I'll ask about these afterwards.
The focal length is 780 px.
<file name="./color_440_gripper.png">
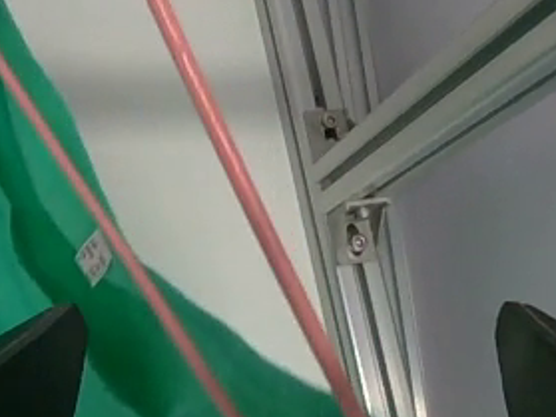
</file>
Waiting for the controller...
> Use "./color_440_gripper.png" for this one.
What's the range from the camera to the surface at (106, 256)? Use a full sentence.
The surface at (106, 256) sits 286 millimetres from the camera.
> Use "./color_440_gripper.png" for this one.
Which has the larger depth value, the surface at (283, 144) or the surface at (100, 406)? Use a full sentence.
Depth comparison of the surface at (283, 144) and the surface at (100, 406): the farther is the surface at (283, 144).
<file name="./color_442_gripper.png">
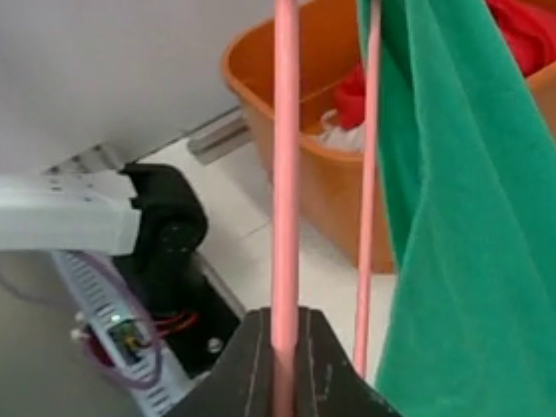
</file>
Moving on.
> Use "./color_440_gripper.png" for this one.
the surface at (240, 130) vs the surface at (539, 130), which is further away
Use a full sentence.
Of the surface at (240, 130) and the surface at (539, 130), the one sitting further away is the surface at (240, 130).
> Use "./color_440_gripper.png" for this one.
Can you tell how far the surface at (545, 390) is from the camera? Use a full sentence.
The surface at (545, 390) sits 121 millimetres from the camera.
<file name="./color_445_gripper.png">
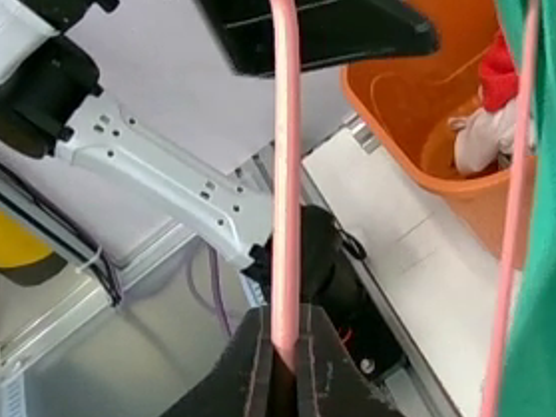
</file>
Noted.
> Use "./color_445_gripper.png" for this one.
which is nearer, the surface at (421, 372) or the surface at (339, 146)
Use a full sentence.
Between the surface at (421, 372) and the surface at (339, 146), the one more in the foreground is the surface at (421, 372).
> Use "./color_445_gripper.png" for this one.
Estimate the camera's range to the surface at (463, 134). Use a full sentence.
Relative to the camera, the surface at (463, 134) sits at a depth of 744 millimetres.
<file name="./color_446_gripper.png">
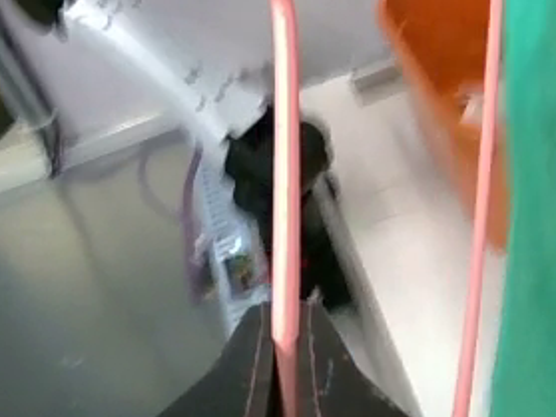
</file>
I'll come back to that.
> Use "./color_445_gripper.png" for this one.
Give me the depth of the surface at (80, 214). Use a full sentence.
The range from the camera to the surface at (80, 214) is 989 millimetres.
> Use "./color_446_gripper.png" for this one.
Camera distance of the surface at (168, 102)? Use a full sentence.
The camera is separated from the surface at (168, 102) by 654 millimetres.
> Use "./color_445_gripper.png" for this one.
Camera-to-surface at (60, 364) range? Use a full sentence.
The distance from the camera to the surface at (60, 364) is 1005 millimetres.
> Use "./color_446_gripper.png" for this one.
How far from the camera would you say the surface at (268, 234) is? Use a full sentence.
Looking through the camera, the surface at (268, 234) is about 709 millimetres away.
